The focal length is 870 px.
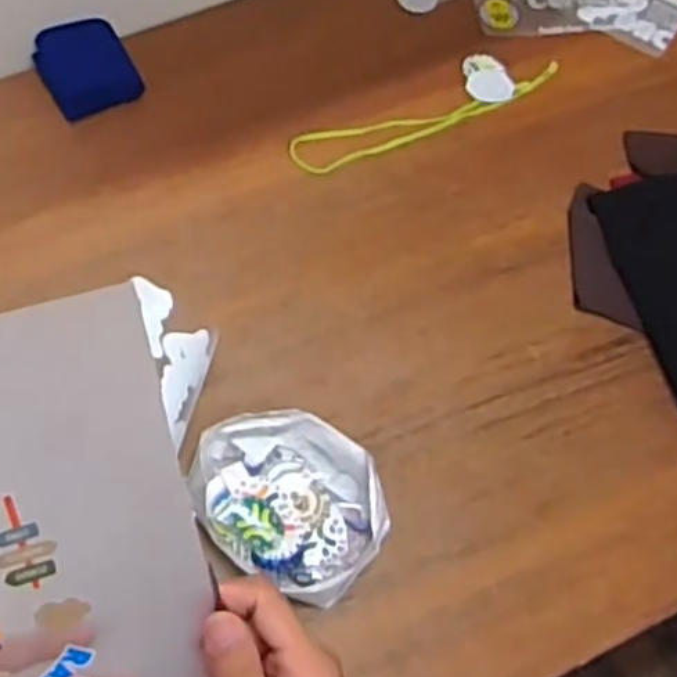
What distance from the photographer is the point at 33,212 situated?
3.332 ft

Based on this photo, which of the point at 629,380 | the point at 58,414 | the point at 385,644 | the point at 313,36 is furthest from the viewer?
the point at 313,36

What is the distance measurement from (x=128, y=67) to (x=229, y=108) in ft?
0.461

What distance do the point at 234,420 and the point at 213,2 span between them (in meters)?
0.600

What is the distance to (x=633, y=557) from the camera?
3.113ft

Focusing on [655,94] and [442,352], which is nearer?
[442,352]

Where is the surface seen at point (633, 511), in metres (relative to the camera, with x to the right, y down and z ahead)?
(0.290, 0.178, 0.963)

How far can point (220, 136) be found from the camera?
3.631 feet

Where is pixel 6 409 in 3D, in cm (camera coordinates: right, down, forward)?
(-12.8, 2.7, 31.9)

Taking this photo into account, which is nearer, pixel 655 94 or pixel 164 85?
pixel 164 85

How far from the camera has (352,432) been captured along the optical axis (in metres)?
0.934

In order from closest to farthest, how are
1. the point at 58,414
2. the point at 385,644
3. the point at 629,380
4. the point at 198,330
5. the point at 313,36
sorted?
1. the point at 58,414
2. the point at 385,644
3. the point at 198,330
4. the point at 629,380
5. the point at 313,36

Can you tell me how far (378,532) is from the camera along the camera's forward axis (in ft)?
2.857

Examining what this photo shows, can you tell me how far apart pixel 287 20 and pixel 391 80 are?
16.3 cm

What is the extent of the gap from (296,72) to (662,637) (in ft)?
4.117

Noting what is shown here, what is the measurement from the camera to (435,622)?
34.25 inches

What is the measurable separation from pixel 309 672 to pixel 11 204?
0.806 metres

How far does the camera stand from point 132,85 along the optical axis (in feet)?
3.614

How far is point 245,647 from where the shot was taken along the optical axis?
362mm

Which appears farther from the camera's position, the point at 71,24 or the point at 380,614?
the point at 71,24

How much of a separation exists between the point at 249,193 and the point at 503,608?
544 mm

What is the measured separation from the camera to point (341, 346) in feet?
3.200

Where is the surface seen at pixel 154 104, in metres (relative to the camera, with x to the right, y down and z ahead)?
(-0.239, -0.300, 1.107)
